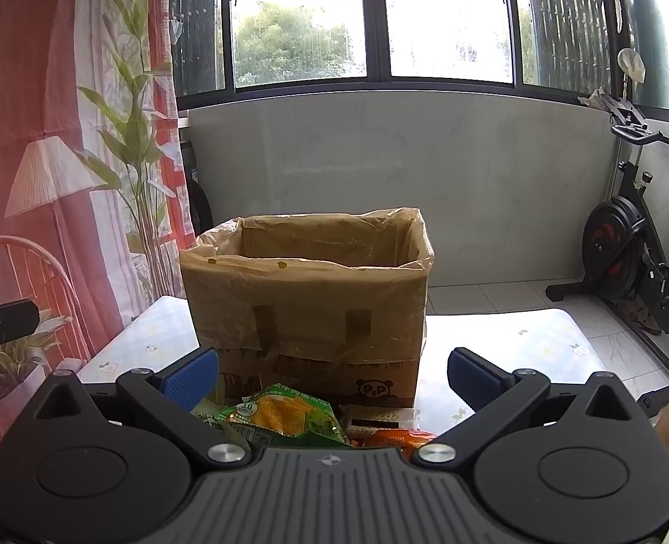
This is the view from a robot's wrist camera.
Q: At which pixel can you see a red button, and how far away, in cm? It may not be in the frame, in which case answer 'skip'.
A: skip
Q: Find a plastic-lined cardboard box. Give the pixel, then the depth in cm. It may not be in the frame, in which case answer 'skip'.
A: column 307, row 301, 39.6 cm
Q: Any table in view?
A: Yes
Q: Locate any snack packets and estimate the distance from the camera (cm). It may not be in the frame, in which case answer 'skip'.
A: column 285, row 416, 32.5 cm
